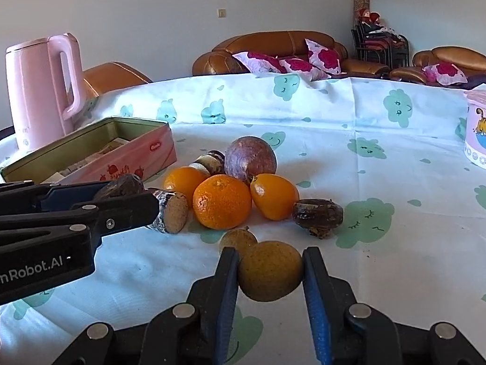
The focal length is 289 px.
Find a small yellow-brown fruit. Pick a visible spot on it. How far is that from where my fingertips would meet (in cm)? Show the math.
Where the fingertips would meet: pixel (270, 260), depth ≈ 12.9 cm
Small yellow-brown fruit: pixel (269, 271), depth ≈ 10.4 cm
Forward = object depth − fingertip depth = 10.4 − 12.9 = -2.5 cm
Right of the fingertips ≈ 0.0 cm
Down from the fingertips ≈ -0.3 cm
Distance = √(forward² + right² + down²) = √((-2.5)² + 0.0² + (-0.3)²) = 2.5 cm
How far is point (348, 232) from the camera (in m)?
0.208
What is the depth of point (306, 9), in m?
3.157
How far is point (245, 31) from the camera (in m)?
2.730
